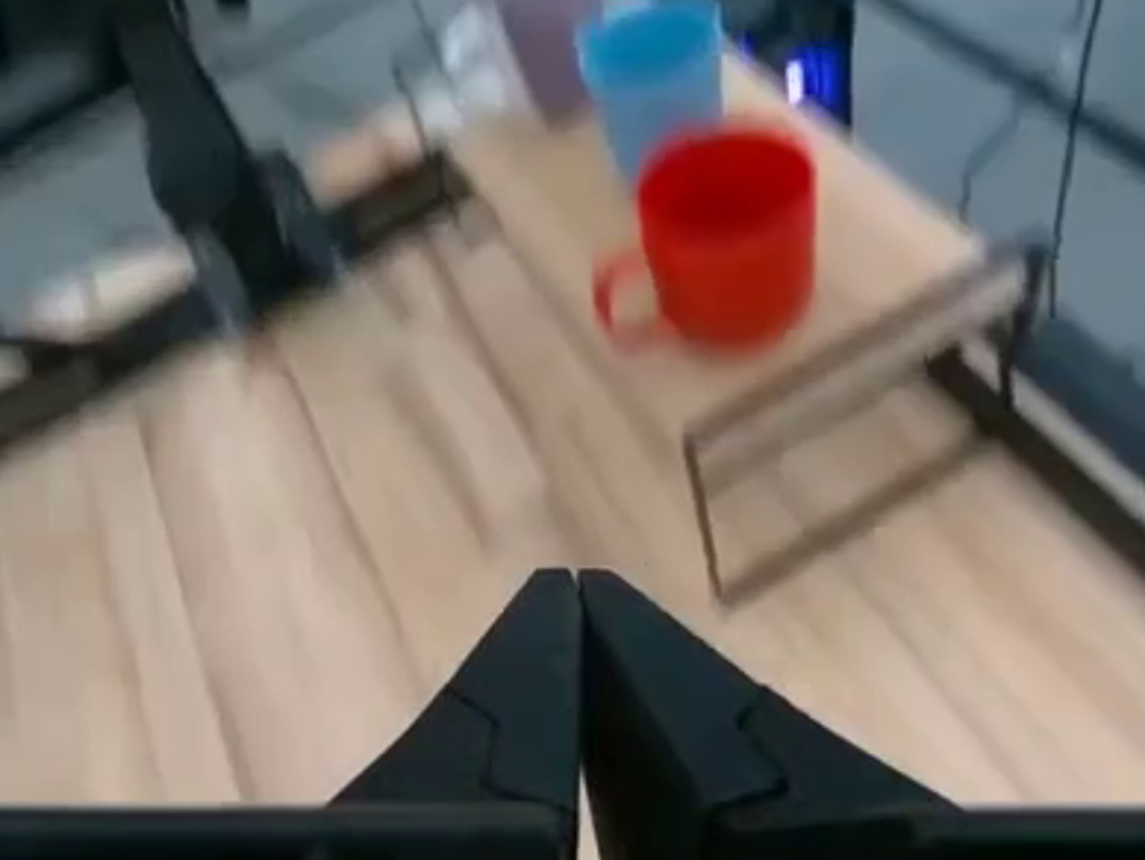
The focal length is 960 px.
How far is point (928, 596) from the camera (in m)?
0.574
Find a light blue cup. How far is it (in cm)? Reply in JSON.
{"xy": [651, 42], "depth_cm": 58.0}
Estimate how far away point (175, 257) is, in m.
0.975
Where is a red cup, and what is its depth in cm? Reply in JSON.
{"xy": [722, 257], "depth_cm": 46.2}
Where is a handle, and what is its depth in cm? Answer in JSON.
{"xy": [643, 331], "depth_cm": 56.0}
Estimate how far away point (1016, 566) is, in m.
0.569
